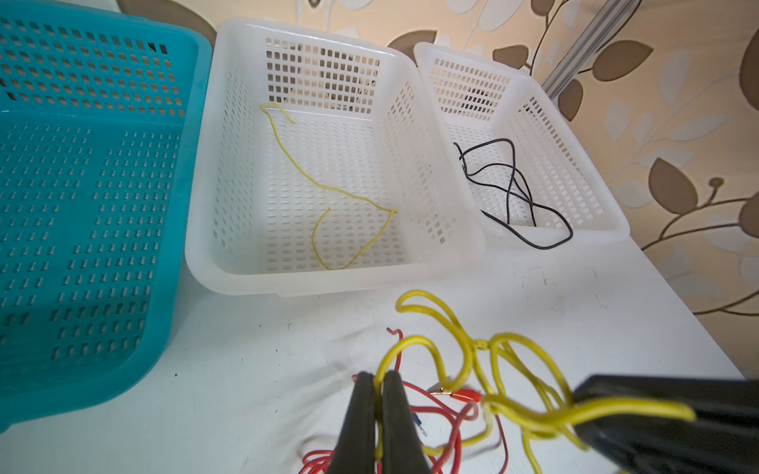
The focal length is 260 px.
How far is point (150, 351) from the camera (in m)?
0.155
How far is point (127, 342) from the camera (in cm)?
23.4
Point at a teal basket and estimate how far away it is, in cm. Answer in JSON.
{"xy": [104, 76], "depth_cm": 30.0}
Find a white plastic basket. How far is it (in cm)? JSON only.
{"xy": [365, 137], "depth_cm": 43.8}
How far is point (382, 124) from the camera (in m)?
0.451
